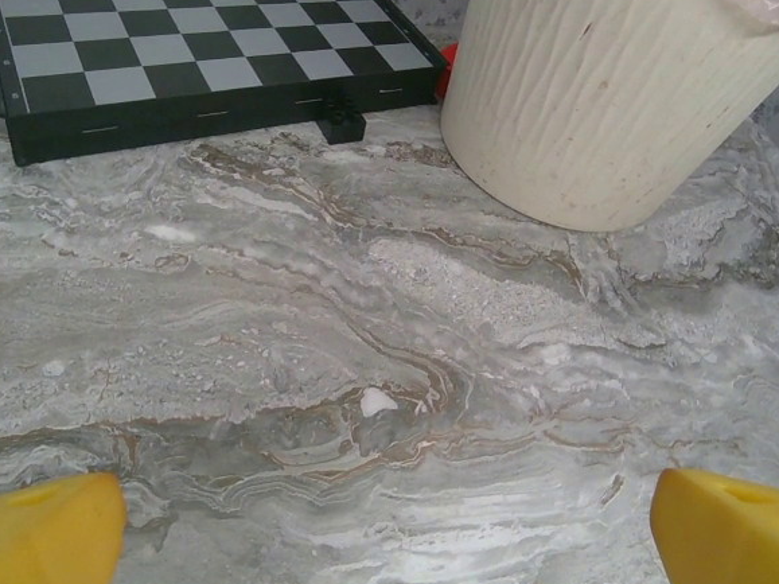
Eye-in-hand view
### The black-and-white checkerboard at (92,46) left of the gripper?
Yes

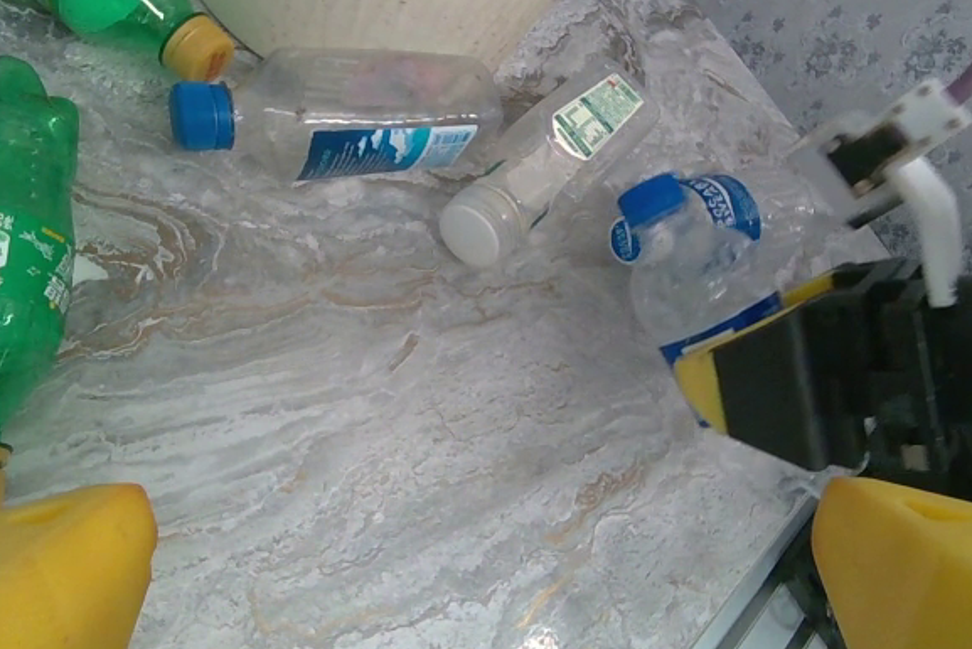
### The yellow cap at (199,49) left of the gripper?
Yes

